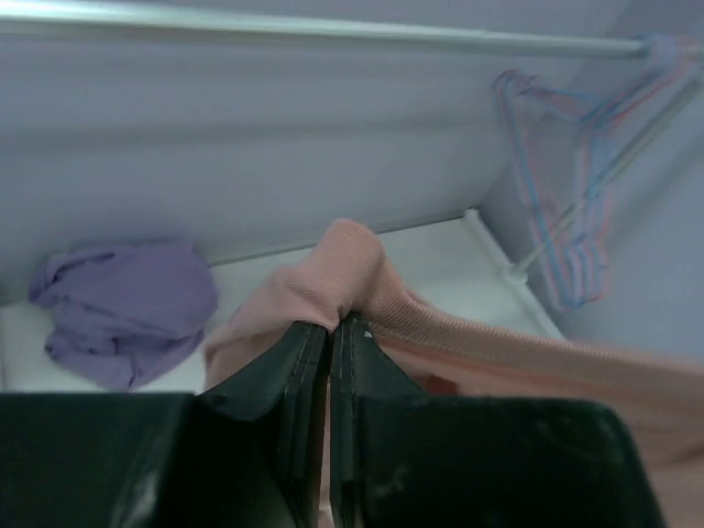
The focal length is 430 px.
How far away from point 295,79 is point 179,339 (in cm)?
40.2

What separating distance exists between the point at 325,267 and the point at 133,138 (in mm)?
492

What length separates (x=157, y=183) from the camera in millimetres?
590

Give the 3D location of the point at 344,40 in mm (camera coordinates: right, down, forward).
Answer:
(-2, -152, 282)

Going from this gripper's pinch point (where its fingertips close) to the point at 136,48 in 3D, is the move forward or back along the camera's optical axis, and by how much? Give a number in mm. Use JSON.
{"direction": "forward", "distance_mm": 289}

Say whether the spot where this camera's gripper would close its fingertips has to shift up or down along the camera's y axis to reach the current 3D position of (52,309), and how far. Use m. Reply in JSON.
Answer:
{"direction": "down", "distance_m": 0.040}

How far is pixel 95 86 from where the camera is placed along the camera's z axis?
0.453 metres

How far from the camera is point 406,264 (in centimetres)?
86.7

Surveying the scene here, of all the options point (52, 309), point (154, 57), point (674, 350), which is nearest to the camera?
point (154, 57)

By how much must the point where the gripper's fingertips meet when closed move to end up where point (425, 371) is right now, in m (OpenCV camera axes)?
(0.033, 0.019, 0.006)

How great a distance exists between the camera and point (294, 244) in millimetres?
820

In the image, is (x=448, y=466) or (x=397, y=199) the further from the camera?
(x=397, y=199)

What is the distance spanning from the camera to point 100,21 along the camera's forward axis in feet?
0.718

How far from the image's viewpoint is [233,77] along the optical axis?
1.668ft

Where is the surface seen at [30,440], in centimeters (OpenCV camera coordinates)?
(-2.3, 1.3, 3.1)

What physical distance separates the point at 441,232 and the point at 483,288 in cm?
15.3

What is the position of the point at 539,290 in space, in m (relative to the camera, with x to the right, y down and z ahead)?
(0.430, 0.045, 0.960)

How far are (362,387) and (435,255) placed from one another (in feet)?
2.767

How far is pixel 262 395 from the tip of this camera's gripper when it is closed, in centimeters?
7.4

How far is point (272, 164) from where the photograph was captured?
2.129ft

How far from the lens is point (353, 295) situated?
133 mm

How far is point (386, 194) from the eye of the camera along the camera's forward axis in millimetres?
836

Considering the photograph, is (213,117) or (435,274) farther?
(435,274)

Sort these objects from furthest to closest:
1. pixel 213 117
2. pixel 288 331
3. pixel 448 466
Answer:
pixel 213 117 → pixel 288 331 → pixel 448 466

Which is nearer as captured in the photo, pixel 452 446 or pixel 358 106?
pixel 452 446

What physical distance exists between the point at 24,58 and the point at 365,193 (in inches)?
20.74

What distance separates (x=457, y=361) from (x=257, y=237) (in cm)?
66.9
